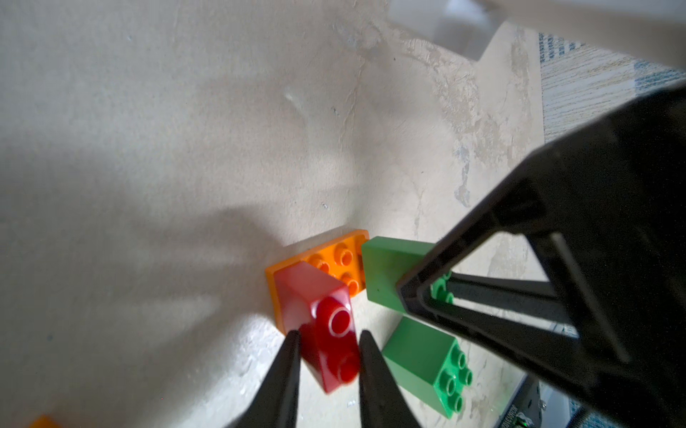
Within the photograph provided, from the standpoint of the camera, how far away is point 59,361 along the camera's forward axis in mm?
73

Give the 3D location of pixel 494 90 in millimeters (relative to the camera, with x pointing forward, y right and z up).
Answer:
(284, 193, 130)

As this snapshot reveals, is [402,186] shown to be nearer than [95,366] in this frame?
No

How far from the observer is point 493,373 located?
0.262 metres

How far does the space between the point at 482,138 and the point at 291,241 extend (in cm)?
24.9

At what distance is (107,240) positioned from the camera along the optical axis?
0.079 metres

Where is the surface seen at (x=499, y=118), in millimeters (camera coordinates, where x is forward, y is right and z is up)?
(291, 204, 102)

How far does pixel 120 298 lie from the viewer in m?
0.081

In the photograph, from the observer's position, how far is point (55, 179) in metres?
0.073

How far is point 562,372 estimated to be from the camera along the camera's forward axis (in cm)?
6.8

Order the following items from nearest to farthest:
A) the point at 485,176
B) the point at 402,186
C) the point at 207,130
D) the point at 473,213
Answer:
the point at 473,213 → the point at 207,130 → the point at 402,186 → the point at 485,176

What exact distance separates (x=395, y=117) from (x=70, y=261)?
175 millimetres

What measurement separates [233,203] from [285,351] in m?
0.058

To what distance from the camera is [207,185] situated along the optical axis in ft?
0.318

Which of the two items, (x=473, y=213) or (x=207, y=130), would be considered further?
(x=207, y=130)

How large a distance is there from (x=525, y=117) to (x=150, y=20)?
44.8cm

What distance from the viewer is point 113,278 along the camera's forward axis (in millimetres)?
80

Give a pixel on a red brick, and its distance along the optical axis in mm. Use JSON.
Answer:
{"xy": [319, 315], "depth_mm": 82}
